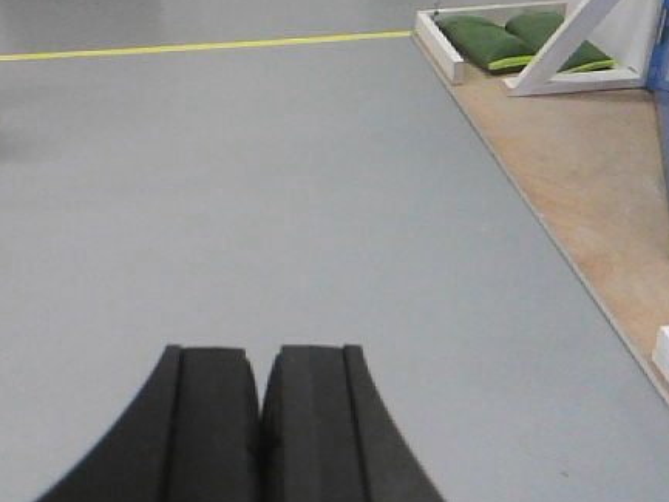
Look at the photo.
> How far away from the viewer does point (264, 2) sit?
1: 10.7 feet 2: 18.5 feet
1: 10.7 feet
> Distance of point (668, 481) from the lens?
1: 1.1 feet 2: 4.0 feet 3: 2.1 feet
2: 4.0 feet
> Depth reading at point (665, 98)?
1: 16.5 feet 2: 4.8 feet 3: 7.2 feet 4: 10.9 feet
3: 7.2 feet
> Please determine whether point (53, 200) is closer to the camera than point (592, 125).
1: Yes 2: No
1: Yes
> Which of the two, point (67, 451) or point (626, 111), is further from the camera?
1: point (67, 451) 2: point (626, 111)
2: point (626, 111)
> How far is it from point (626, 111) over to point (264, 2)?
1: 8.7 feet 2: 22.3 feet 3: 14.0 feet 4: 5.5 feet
4: 5.5 feet
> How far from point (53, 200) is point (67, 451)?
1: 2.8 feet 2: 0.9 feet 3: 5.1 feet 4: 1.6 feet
1: 2.8 feet
